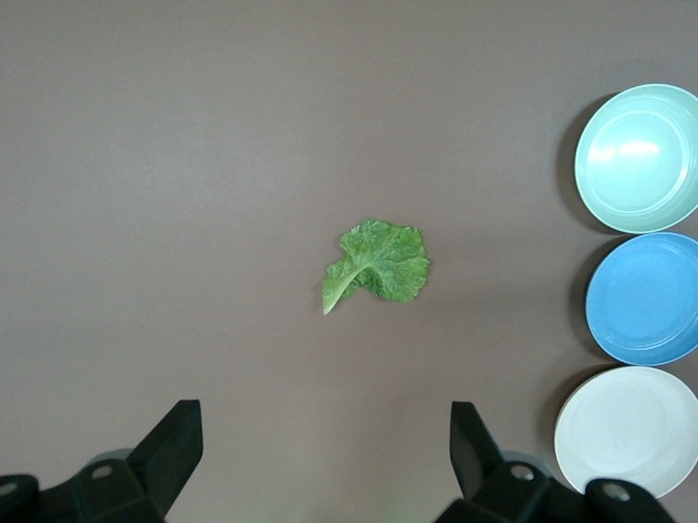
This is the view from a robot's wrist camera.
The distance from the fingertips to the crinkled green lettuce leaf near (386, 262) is 17.5 in.
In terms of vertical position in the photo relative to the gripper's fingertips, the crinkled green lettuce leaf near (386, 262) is further up.
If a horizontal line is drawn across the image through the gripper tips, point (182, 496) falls below it.
